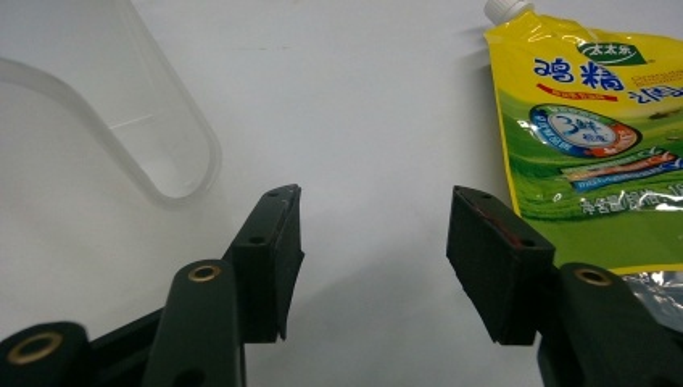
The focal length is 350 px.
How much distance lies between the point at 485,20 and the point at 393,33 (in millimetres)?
69

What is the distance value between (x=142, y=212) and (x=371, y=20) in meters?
0.20

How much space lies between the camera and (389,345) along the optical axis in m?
0.11

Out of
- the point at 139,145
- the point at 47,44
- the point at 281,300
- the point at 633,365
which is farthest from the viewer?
the point at 47,44

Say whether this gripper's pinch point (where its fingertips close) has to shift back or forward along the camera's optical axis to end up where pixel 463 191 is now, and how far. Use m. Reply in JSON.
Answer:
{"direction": "back", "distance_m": 0.019}

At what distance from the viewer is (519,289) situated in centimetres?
6.9

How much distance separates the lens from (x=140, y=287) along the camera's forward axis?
0.12 metres

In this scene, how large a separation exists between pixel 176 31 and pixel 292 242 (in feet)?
0.71

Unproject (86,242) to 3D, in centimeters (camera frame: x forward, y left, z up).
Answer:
(13.1, 9.7, -1.8)

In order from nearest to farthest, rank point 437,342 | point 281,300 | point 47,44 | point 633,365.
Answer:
point 633,365 < point 281,300 < point 437,342 < point 47,44

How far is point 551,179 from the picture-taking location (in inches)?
5.07

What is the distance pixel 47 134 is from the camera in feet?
0.55

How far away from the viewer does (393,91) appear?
7.54 inches

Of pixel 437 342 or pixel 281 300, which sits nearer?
pixel 281 300

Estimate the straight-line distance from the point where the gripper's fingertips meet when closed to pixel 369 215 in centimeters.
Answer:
2.6

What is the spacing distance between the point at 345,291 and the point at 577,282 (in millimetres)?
72

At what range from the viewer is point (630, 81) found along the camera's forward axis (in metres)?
0.18

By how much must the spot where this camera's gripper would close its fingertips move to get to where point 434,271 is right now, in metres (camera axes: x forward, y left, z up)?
(0.010, -0.023, -0.020)

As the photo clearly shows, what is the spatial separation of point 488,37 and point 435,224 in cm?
12.2

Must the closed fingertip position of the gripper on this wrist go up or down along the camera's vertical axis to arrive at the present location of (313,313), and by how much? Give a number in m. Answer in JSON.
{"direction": "down", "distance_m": 0.032}

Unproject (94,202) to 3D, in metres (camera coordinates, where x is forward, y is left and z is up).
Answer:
(0.143, 0.102, -0.003)

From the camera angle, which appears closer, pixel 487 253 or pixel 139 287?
pixel 487 253

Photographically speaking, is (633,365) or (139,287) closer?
(633,365)

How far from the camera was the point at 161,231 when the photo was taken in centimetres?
13.5

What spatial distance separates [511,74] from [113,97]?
0.683ft

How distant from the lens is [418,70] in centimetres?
20.5

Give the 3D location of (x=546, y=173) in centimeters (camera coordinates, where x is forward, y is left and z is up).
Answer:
(13.1, -7.7, 0.8)
